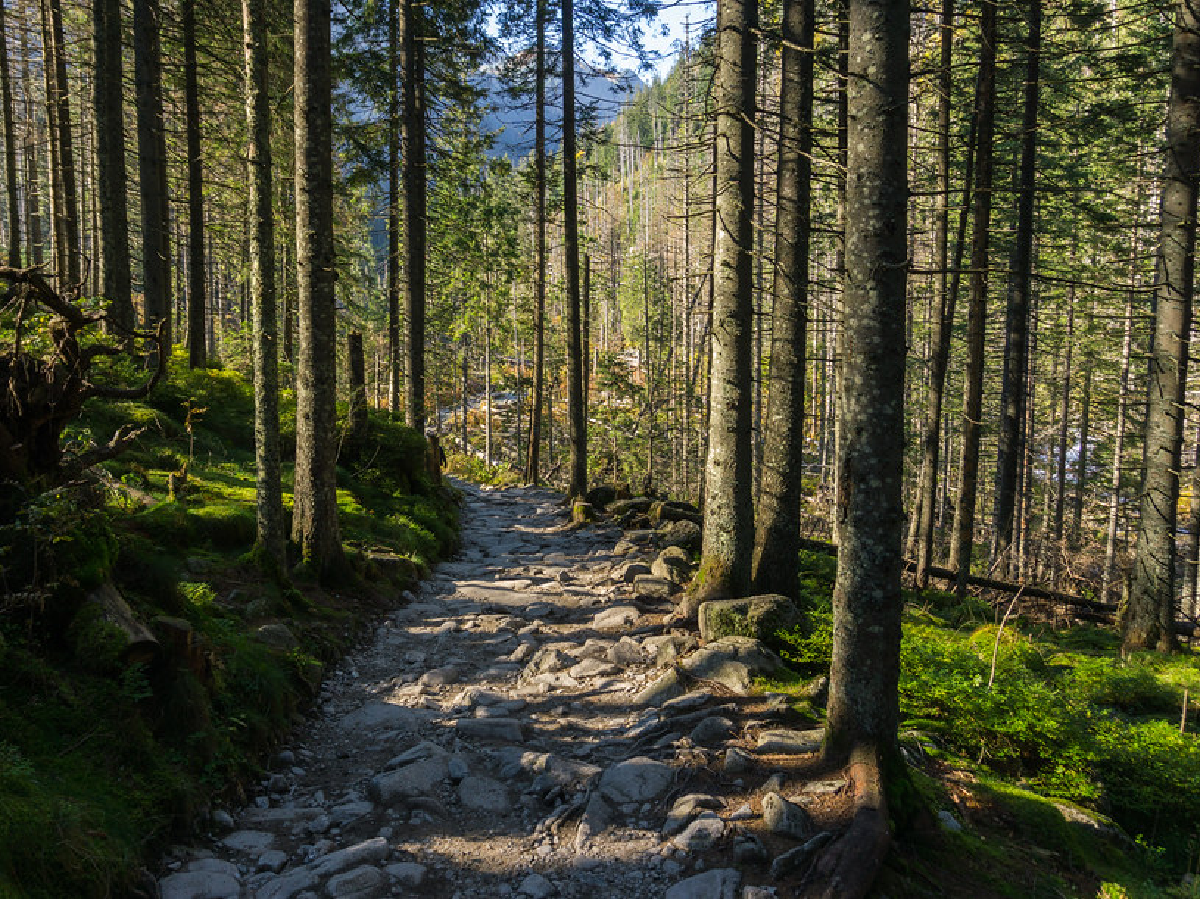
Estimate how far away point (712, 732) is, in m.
5.098
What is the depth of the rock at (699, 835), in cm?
403.1
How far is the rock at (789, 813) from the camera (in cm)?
397.9
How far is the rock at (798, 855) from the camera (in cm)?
367.4
